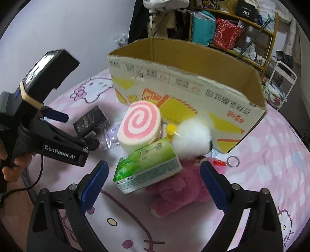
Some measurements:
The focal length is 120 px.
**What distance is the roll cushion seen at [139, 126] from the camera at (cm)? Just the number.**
15.9

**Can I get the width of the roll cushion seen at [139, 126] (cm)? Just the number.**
6.8

